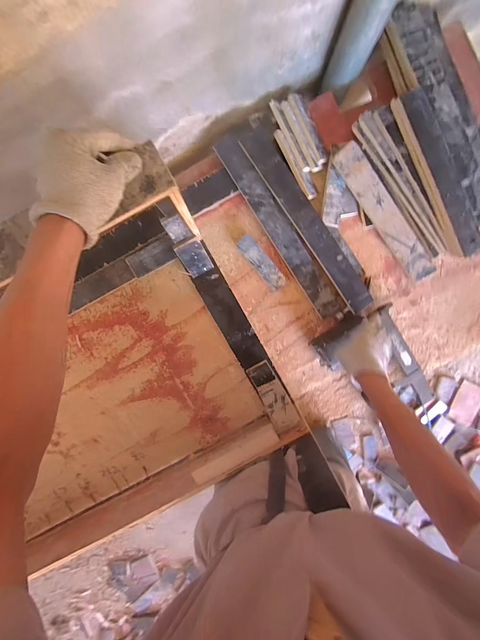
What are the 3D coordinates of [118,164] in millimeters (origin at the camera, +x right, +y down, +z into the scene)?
(-138, -177, 311)

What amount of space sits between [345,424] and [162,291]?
4.140ft

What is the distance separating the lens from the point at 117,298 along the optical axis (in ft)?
2.441

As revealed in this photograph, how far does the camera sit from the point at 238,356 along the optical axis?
2.467 feet

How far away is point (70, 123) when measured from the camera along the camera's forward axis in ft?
1.501

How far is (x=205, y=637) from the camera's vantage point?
197 mm

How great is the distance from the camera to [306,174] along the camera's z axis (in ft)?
2.244

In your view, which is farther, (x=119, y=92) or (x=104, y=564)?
(x=104, y=564)

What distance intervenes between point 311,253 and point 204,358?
40.3 centimetres

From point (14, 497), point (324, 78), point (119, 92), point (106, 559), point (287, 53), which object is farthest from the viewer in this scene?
point (106, 559)

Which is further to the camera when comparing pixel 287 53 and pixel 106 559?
pixel 106 559

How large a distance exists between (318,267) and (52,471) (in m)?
1.003

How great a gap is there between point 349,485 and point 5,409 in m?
0.520

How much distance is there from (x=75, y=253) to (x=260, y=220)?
50.8cm

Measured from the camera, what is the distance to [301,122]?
653 millimetres

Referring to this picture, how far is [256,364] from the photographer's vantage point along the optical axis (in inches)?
29.25

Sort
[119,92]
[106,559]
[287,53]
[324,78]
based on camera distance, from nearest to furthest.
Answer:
[119,92]
[287,53]
[324,78]
[106,559]

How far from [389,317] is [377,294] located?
7.0 centimetres

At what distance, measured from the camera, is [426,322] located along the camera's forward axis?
0.760 meters

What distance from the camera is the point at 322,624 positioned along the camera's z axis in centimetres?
18.5

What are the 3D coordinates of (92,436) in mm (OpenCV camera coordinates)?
(-424, 336, 788)

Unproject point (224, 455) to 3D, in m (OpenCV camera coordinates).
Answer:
(-0.036, 0.310, 0.624)

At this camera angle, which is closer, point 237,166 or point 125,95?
point 125,95
